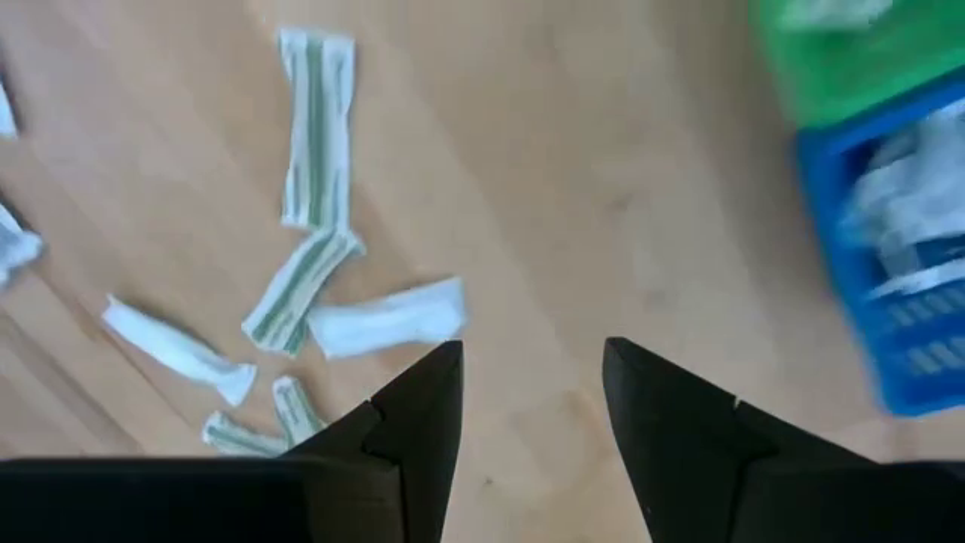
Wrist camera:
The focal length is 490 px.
Tool tip moves 3 in along its heading. Still short of the pale green-white strip wrapper @ (317, 52) afterwards?
yes

What is the two-direction offset between the gripper axis and the pale green-white strip wrapper @ (317, 52) (inches)?
3.1 left, then 2.8 up

